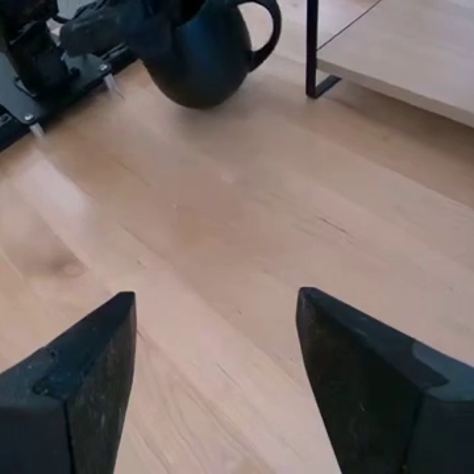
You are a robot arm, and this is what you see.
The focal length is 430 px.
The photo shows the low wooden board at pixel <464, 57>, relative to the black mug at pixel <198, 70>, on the right.
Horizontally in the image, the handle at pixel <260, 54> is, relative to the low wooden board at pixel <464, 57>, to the left.
